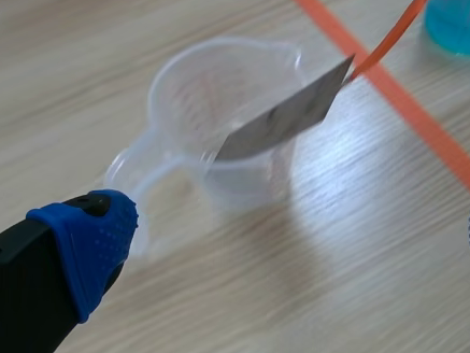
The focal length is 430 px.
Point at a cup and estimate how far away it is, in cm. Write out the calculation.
Pixel: (225, 80)
Edges: (177, 55), (238, 211)
Size in the image = √((238 − 177)² + (211 − 55)²) = 168 px
Actual size ≈ 11.3 cm
Depth = focal length × actual size ÷ size in the image = 430 × 11.3 ÷ 168 = 28.9 cm
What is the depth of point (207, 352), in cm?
26.2
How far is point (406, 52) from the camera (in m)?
0.37
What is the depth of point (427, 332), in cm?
26.0
